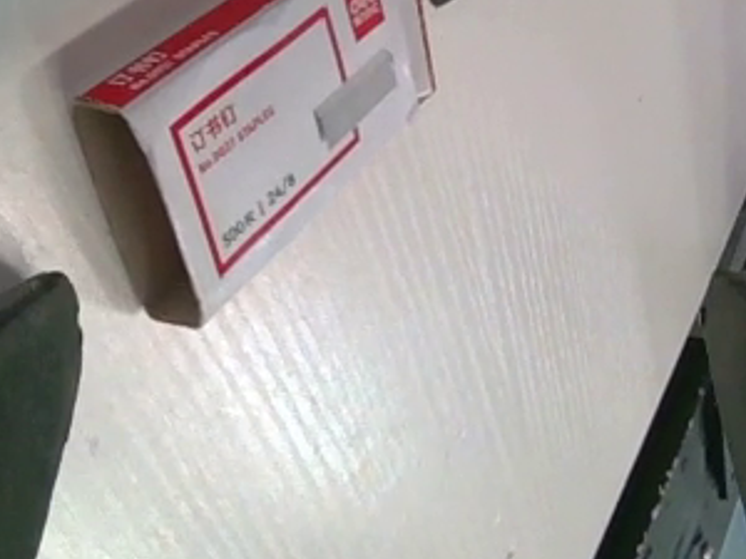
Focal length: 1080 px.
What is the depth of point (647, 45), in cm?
36.9
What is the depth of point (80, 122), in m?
0.152
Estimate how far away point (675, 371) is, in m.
0.470
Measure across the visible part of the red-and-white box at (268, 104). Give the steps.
Physical size ≈ 3.8 cm
Edges: (206, 10), (328, 195)
Size in pixels = √((328 − 206)² + (195 − 10)²) = 222 px
